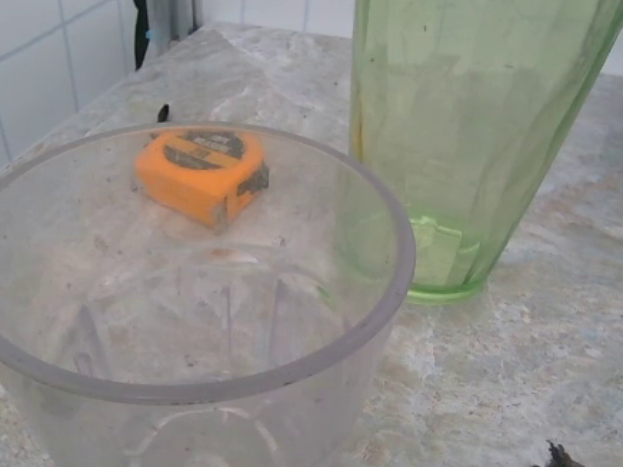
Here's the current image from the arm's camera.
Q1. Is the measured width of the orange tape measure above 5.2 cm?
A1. No

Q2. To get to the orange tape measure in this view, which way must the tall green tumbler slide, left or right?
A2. Left

